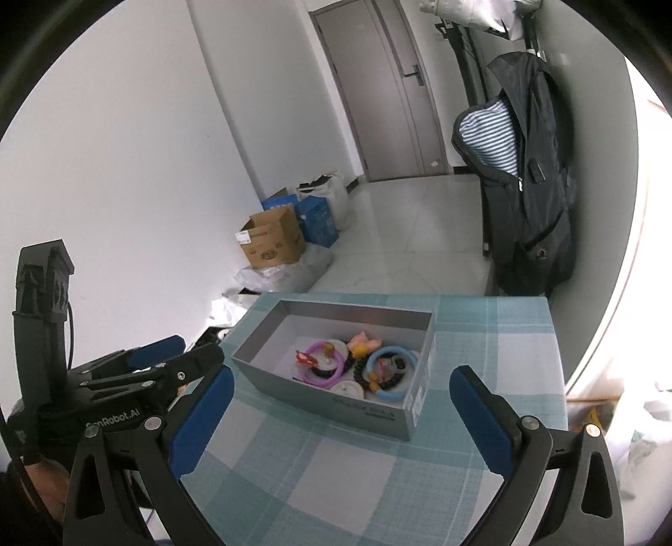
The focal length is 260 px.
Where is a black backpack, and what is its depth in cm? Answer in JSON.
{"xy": [516, 139], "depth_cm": 30.8}
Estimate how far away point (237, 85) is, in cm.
105.6
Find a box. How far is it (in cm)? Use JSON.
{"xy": [271, 240], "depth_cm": 112.9}
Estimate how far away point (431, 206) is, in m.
1.62
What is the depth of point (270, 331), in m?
0.29
